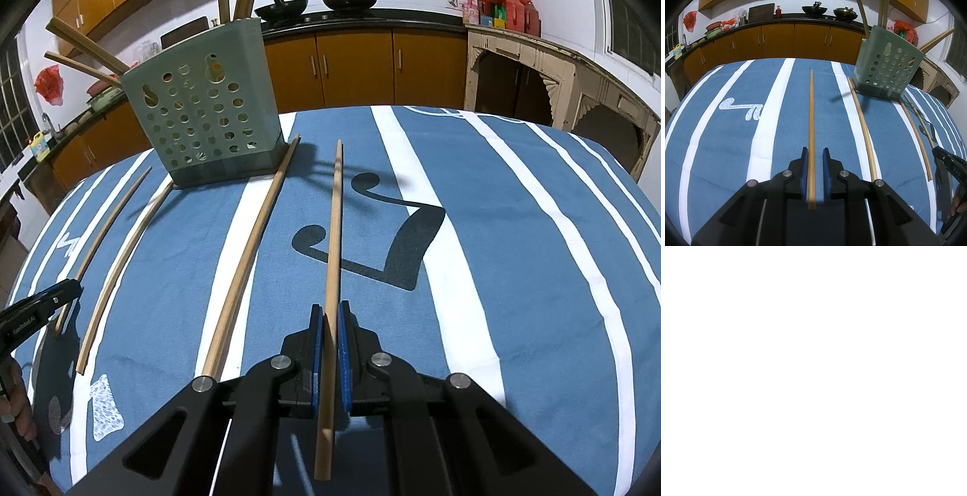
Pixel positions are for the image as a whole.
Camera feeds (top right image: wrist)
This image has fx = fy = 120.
Between the cloth-covered table at (721,141) and pixel (737,175), the more distant from the lens is the cloth-covered table at (721,141).
The distance between the lens and the wooden chopstick at (811,123) is 0.160 meters.
When the green perforated utensil holder at (888,66) and pixel (840,216) are compared by camera distance, the farther is the green perforated utensil holder at (888,66).
Going straight from the green perforated utensil holder at (888,66) to the cloth-covered table at (721,141) covers 0.302 meters.
Comparing pixel (826,217) and pixel (872,130), the smaller distance from the camera belongs to pixel (826,217).
From the camera's viewpoint, the closer of pixel (886,92) and pixel (885,42) is pixel (885,42).
